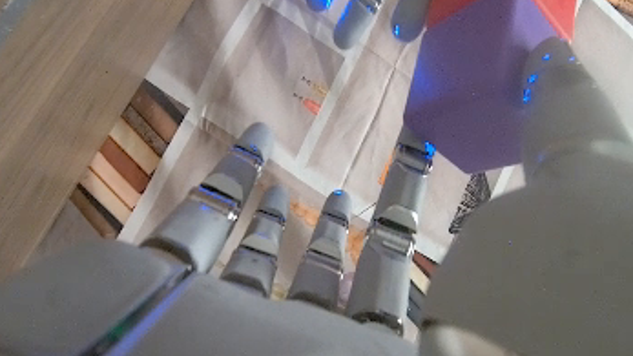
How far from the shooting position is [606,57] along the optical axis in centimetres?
65.9

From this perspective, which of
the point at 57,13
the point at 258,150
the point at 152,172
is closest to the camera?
the point at 258,150

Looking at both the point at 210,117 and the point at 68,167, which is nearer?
the point at 68,167

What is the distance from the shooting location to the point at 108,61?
1.374 ft

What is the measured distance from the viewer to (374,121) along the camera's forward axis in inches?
23.11

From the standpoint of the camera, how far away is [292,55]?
578 millimetres

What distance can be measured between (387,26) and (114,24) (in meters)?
0.355

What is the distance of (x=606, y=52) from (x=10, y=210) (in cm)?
84.2

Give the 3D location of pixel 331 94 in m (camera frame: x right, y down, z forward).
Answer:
(0.024, -0.107, 0.580)

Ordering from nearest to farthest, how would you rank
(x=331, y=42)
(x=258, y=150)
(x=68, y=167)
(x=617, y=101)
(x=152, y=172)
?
1. (x=258, y=150)
2. (x=68, y=167)
3. (x=152, y=172)
4. (x=331, y=42)
5. (x=617, y=101)

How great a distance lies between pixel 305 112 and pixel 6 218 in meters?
0.336

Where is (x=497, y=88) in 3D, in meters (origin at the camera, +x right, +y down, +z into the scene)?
(0.052, -0.024, 0.114)

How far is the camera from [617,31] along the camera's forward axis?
2.184ft

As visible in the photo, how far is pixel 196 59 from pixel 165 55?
3.6 cm

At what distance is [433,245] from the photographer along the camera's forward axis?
23.16 inches

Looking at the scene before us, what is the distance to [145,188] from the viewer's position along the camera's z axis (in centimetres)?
52.7

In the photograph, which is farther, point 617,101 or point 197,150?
point 617,101

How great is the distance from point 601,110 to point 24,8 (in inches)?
12.63

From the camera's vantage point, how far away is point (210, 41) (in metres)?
0.557

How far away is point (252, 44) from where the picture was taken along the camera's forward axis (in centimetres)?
56.9

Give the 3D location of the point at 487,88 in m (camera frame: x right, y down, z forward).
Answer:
(0.050, -0.024, 0.115)

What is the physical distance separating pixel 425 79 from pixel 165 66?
18.52 inches
